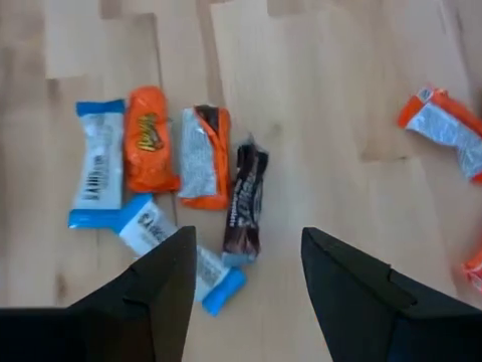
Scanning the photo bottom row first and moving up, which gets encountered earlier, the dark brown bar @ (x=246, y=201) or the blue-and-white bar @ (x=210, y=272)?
the blue-and-white bar
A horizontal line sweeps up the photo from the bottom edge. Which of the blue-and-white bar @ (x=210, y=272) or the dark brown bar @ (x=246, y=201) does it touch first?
the blue-and-white bar
